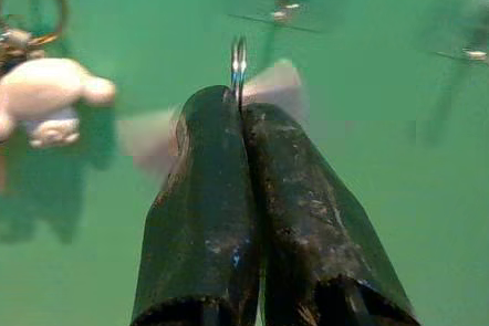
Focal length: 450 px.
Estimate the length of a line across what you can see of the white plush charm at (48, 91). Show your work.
True size ≈ 3.7 cm
Edges: (44, 146), (52, 57)
Size in pixels = √((52 - 44)² + (146 - 57)²) = 89 px
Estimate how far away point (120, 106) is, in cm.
19.7
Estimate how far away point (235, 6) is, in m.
0.175
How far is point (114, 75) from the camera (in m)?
0.189
